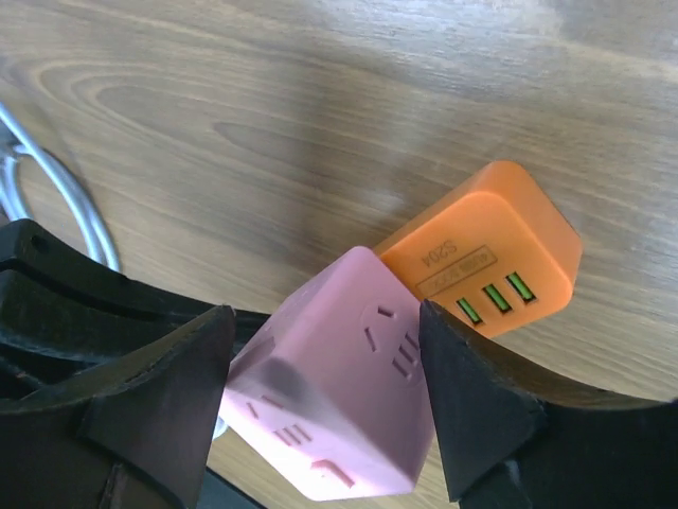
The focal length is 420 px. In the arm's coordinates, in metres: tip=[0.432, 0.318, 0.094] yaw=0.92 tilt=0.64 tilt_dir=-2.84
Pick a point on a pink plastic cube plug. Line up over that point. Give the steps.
Pink plastic cube plug: pixel (327, 414)
Where the gripper would land: (382, 258)
Gap right in the image ≈ 0.021 m (measured in the arm's xy plane; from this camera angle, the point appears left of the landing spot)
Gap up in the image ≈ -0.009 m
Image right, in the arm's axes = (cos(yaw), sin(yaw)) = (cos(0.92), sin(0.92)) = (0.606, 0.796)
Image up, in the arm's axes = (-sin(yaw), cos(yaw)) = (-0.796, 0.606)
Move = gap right * image right + gap up * image up = 0.021 * (0.606, 0.796) + (-0.009) * (-0.796, 0.606) = (0.020, 0.011) m
Target = tip + move = (0.432, 0.318) + (0.020, 0.011) = (0.452, 0.329) m
Distance to move = sqrt(0.020^2 + 0.011^2) = 0.023 m
Already lined up (within 0.02 m)? 0.023 >= 0.02, so no
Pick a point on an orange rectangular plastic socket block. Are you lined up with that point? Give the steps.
Orange rectangular plastic socket block: pixel (483, 261)
Where the gripper would land: (382, 258)
Gap right in the image ≈ 0.046 m
Gap up in the image ≈ 0.021 m
Image right, in the arm's axes = (cos(yaw), sin(yaw)) = (cos(0.92), sin(0.92)) = (0.606, 0.796)
Image up, in the arm's axes = (-sin(yaw), cos(yaw)) = (-0.796, 0.606)
Move = gap right * image right + gap up * image up = 0.046 * (0.606, 0.796) + 0.021 * (-0.796, 0.606) = (0.011, 0.049) m
Target = tip + move = (0.432, 0.318) + (0.011, 0.049) = (0.443, 0.367) m
Distance to move = sqrt(0.011^2 + 0.049^2) = 0.050 m
Lined up (within 0.02 m)? 0.050 >= 0.02, so no
